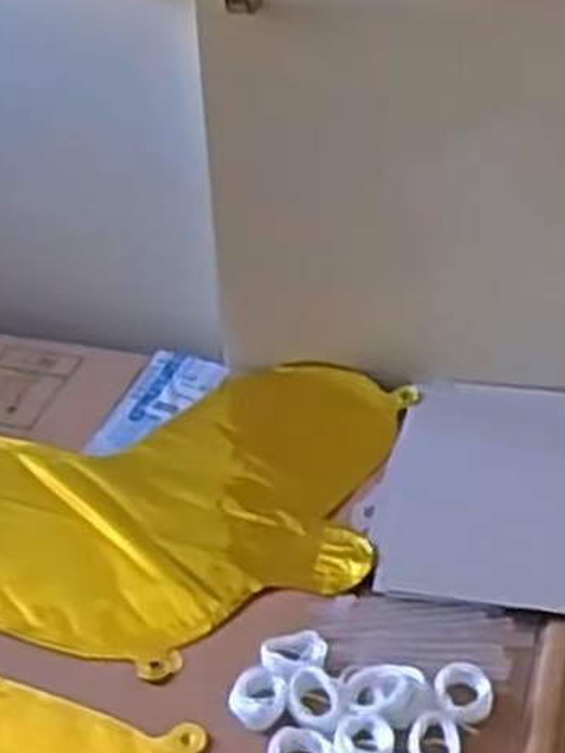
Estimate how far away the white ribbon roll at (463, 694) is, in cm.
53.3
